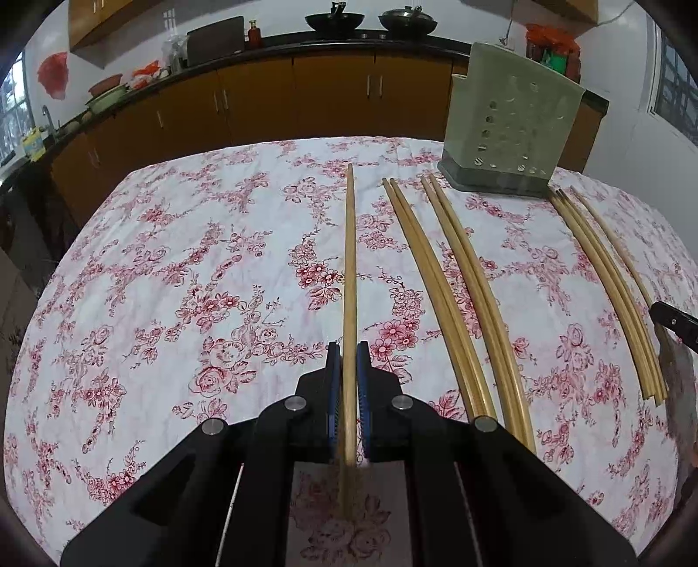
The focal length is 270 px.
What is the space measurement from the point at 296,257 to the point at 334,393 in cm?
11.1

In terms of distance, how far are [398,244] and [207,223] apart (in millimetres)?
156

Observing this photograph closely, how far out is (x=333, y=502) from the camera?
0.283ft

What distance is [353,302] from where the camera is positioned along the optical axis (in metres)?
0.149

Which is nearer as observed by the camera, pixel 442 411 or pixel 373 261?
pixel 442 411

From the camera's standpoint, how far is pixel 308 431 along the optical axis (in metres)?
0.066

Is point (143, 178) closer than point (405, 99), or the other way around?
point (143, 178)

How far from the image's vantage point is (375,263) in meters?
0.172

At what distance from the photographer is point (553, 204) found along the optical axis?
23.2cm

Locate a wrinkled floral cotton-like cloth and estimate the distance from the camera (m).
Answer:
(175, 271), 0.167 m

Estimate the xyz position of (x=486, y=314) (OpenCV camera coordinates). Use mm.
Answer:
(81, 18, 142)

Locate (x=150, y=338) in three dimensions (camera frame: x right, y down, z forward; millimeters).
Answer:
(-124, 34, 133)

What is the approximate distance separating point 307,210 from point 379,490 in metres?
0.194

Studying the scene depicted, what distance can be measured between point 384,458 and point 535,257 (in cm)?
19.4

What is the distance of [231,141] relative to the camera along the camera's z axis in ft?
3.992

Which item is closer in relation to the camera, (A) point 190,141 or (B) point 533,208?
(B) point 533,208

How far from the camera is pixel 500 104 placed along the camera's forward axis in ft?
0.525

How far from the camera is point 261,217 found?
0.203m
